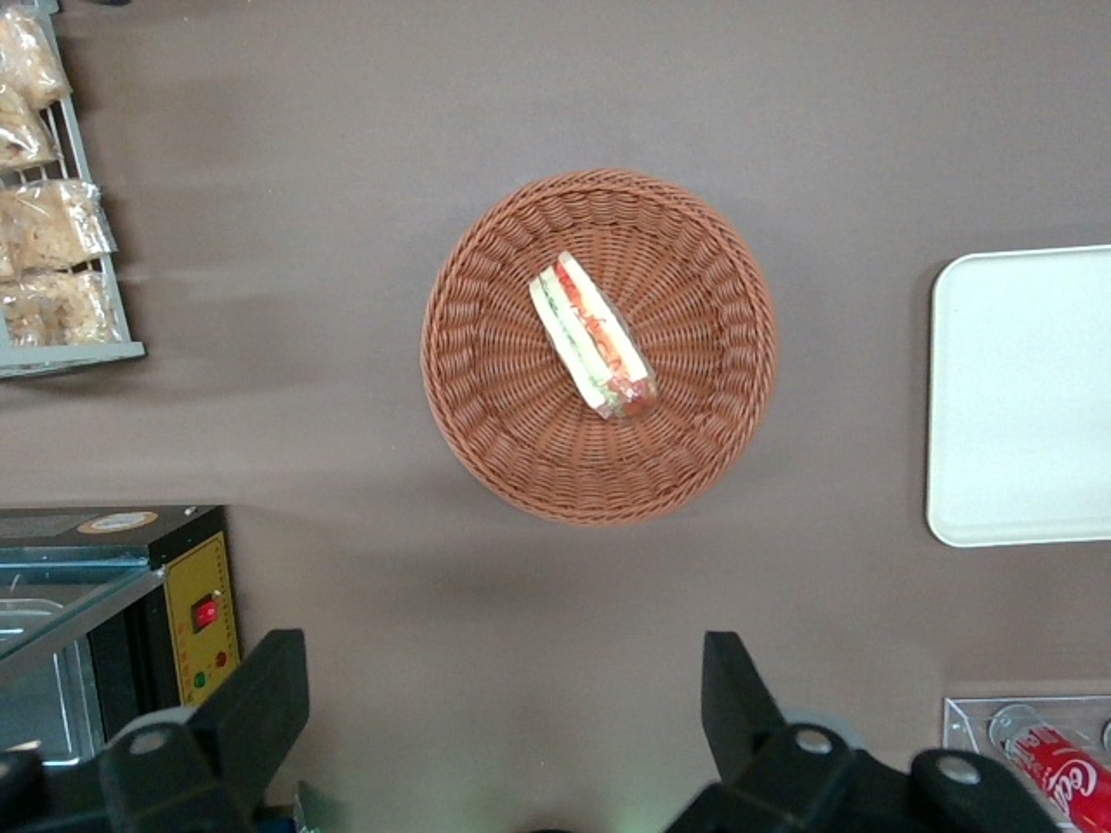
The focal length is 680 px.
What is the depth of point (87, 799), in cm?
9.8
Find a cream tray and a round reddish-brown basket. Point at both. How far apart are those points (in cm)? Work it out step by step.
Cream tray: pixel (1025, 396), depth ≈ 60.0 cm
Round reddish-brown basket: pixel (504, 400), depth ≈ 60.9 cm
Offset in the image plane ≈ 46.8 cm
Depth offset = 60.9 − 60.0 = 0.9 cm
Distance = √(offset in the image plane² + depth offset²) = √(46.8² + 0.9²) = 46.8 cm
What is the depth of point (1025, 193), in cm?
57.2
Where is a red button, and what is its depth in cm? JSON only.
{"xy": [205, 611], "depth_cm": 60.3}
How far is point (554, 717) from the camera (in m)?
0.67
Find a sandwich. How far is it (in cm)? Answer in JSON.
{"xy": [591, 339], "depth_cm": 50.8}
